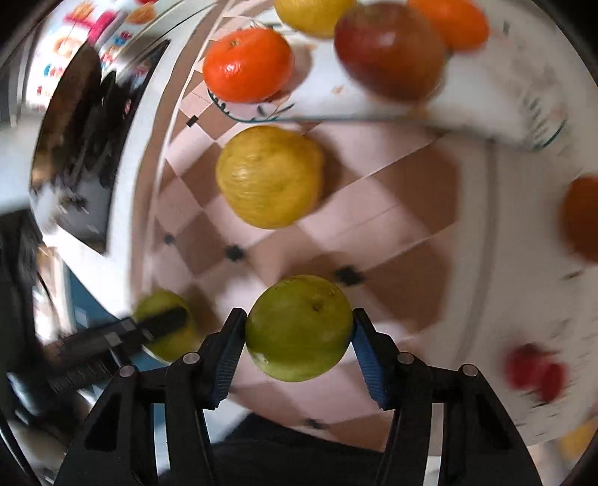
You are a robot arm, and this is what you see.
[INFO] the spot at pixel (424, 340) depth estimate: 11.4 centimeters
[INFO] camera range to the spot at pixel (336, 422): 13.4 centimeters
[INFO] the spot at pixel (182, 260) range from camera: 18.5 centimeters
